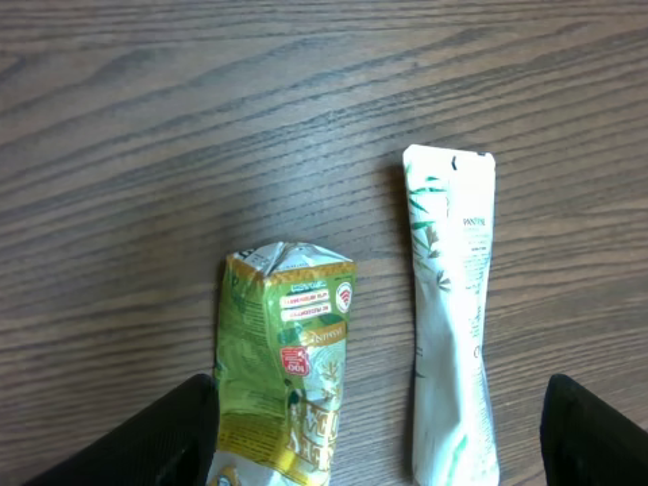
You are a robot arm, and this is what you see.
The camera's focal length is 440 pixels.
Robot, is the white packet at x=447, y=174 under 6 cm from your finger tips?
no

